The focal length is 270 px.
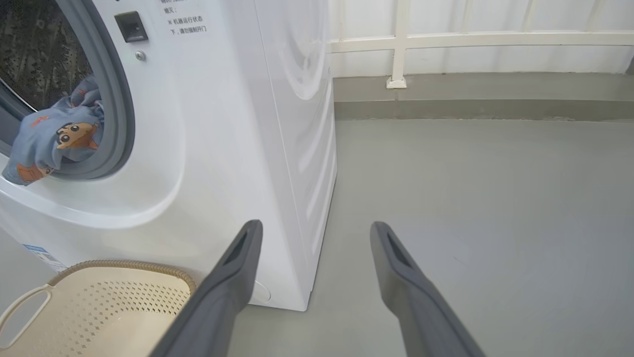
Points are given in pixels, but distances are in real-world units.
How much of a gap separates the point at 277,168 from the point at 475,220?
47.5cm

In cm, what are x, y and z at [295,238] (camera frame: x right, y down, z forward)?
(-2.7, 7.8, 35.6)

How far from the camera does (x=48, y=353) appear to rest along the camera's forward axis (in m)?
0.385

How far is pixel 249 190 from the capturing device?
0.902ft

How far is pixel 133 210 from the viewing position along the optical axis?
362 mm

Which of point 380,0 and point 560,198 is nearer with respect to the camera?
point 560,198

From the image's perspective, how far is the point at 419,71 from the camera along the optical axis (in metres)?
1.021

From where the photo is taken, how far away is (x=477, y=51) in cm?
94.5

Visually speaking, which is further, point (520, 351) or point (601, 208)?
point (601, 208)

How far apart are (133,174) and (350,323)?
1.253 feet

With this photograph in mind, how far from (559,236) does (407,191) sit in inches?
11.54

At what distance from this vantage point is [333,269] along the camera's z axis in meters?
0.514

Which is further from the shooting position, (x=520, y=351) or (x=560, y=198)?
(x=560, y=198)

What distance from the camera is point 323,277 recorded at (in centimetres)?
50.3

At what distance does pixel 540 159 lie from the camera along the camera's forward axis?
0.693 m

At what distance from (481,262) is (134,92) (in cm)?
57.3

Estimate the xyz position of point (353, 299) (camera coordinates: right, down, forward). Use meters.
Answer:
(0.063, 0.207, 0.463)
